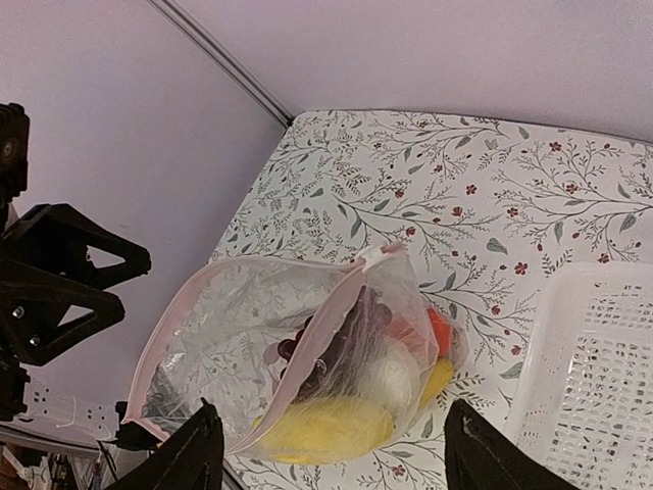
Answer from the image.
<question>Check if the surface at 395,458 is closer to camera than the surface at 106,343. (yes/no)</question>
<answer>Yes</answer>
<question>Determine whether the surface at 454,182 is located at a distance greater than 1200 mm from the camera. (yes/no)</question>
<answer>No</answer>
<question>How far apart, point to point, are the surface at 508,406 and the surface at 106,343? In mm, please.</question>
<answer>About 798 mm</answer>
<question>the surface at 508,406 vs the surface at 63,305, which is further away</question>
<answer>The surface at 508,406</answer>
<question>For this image, determine the depth of the surface at 518,265. In mm, please.</question>
<answer>About 384 mm</answer>
<question>Please report the distance between the lens and the surface at 507,271. In mm, please.</question>
<answer>About 390 mm</answer>
<question>what's the real distance the surface at 507,271 to the surface at 395,458
In mm, please.</question>
<answer>About 269 mm</answer>
<question>I want to know how far the surface at 63,305 is from the surface at 518,265. In mm, please.</question>
<answer>About 451 mm</answer>
